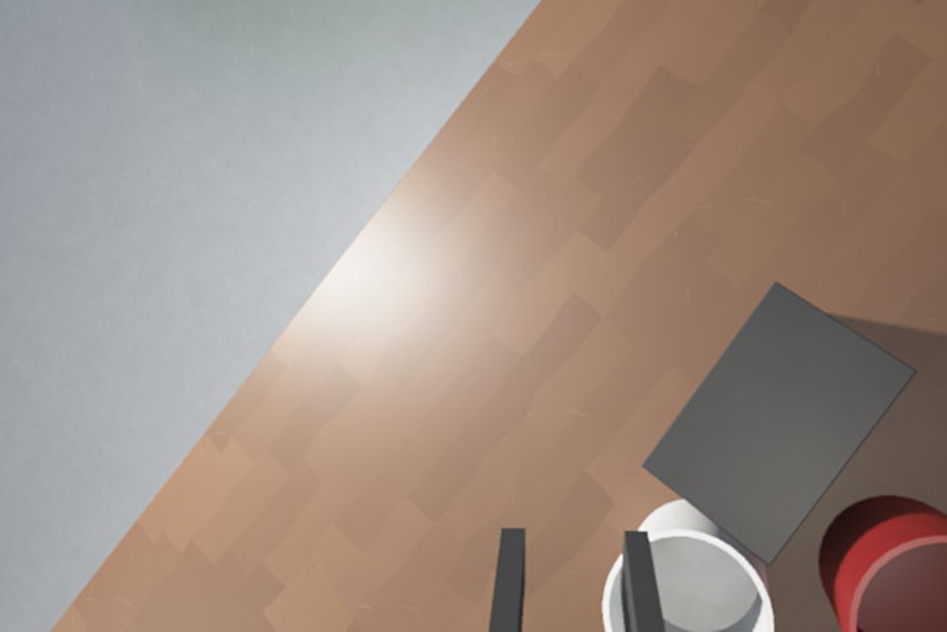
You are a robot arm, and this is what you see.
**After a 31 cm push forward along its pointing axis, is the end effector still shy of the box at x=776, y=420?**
no

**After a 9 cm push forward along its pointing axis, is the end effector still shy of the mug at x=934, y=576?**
yes

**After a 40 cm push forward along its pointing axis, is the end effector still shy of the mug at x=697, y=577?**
no

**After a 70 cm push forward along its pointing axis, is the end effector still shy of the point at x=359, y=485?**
no

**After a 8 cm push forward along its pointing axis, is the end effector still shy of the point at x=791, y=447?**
yes

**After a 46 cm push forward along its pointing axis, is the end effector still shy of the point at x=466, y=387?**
no

